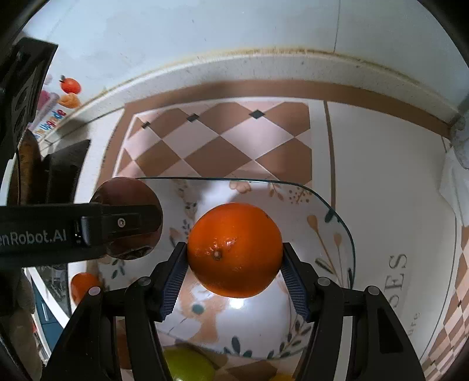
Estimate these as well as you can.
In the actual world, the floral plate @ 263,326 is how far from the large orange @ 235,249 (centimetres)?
Around 10.4 centimetres, point to point.
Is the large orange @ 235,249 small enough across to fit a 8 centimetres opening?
Yes
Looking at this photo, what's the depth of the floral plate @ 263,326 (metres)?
About 0.134 metres.
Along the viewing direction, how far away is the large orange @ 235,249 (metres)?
Somewhere near 0.089 metres.
